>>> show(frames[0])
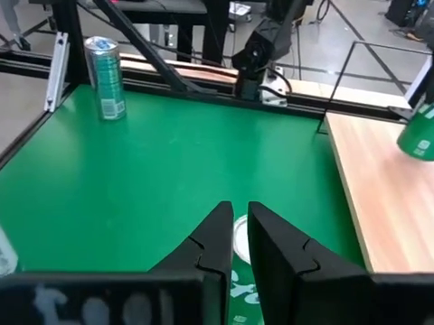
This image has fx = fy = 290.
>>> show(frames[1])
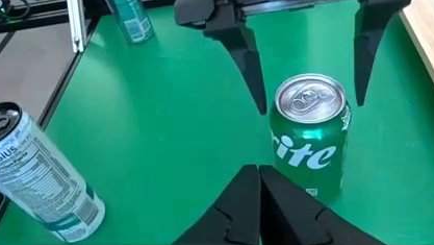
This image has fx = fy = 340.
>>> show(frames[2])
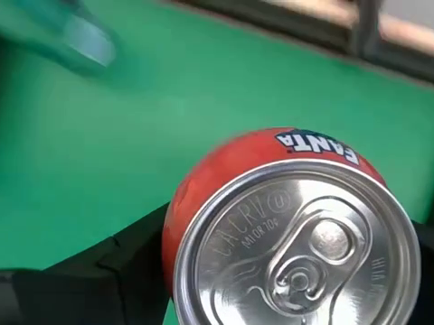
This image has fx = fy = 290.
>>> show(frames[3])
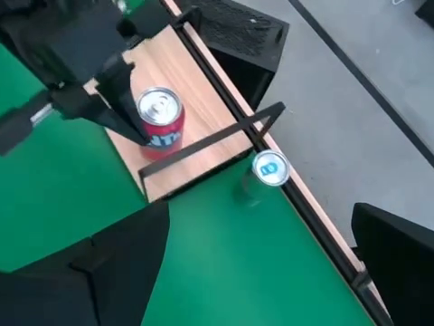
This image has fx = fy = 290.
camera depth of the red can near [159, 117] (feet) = 1.2
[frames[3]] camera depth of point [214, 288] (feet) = 1.5
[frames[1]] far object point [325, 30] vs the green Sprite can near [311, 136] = point [325, 30]
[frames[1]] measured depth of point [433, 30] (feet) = 1.3
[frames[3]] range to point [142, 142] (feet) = 1.0
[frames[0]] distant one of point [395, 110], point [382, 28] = point [382, 28]
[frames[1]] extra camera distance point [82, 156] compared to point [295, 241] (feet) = 1.2
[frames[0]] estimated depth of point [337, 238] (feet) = 1.3
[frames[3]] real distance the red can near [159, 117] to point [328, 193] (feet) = 4.2
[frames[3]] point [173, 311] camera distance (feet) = 1.4
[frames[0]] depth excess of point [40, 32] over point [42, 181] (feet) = 8.1
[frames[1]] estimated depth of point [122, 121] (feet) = 1.6
